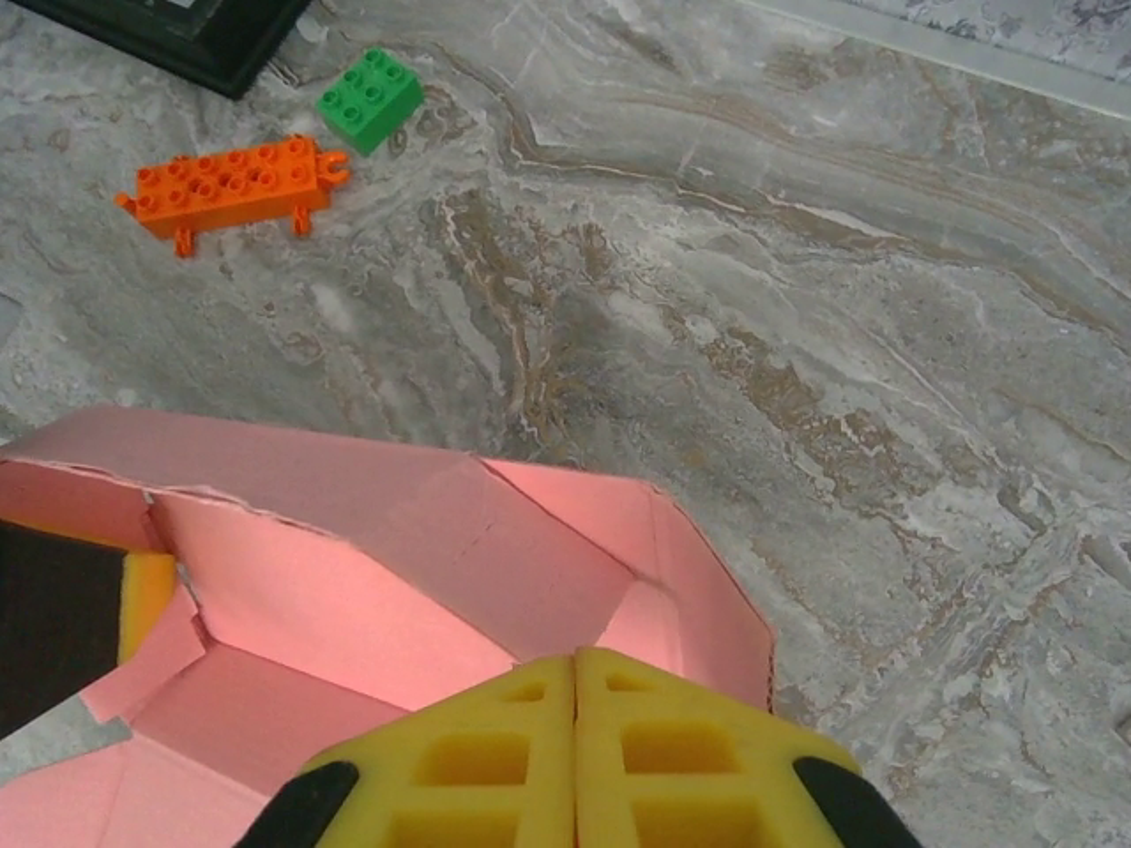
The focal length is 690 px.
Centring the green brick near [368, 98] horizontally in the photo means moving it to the right.
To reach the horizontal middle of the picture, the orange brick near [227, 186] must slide right.
